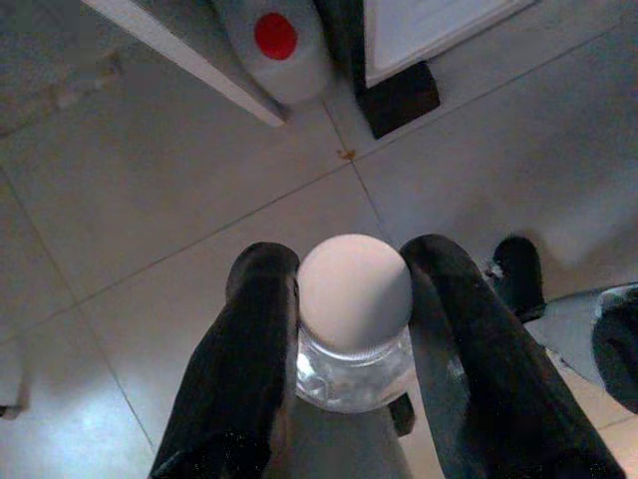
(1) Out of the grey tiled floor seen at <169, 190> and the round white cap seen at <353, 292>, which is closer in?
Solution: The round white cap.
(2) Out of pixel <432, 415> and pixel <574, 156>, which is closer in?
Solution: Pixel <432, 415>.
(3) Out of pixel <419, 110> and pixel <415, 314>, which is closer in?
Solution: Pixel <415, 314>.
